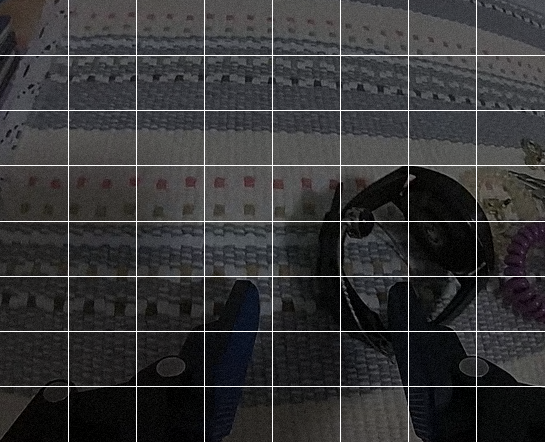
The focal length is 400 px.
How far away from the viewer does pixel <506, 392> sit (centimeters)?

Somewhere near 6.6 centimetres.

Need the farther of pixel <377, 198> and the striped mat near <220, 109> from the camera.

The striped mat near <220, 109>, it's more distant.

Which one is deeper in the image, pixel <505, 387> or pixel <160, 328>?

Pixel <160, 328> is more distant.

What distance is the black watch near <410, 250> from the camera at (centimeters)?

Maybe 16.8 centimetres.

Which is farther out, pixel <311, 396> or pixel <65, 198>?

Pixel <65, 198> is further away.

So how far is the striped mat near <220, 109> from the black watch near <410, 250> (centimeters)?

It's about 11.5 centimetres.

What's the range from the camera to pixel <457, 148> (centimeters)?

Roughly 20.4 centimetres.

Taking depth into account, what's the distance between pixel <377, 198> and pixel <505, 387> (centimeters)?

Around 9.2 centimetres.

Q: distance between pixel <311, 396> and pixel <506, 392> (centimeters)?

Best guess: 8.1 centimetres.

